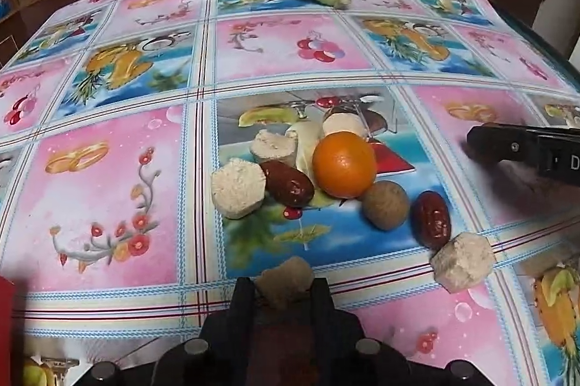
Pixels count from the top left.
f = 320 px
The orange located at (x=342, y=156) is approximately 3.1 cm in width.
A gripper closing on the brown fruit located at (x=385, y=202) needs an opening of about 2.2 cm.
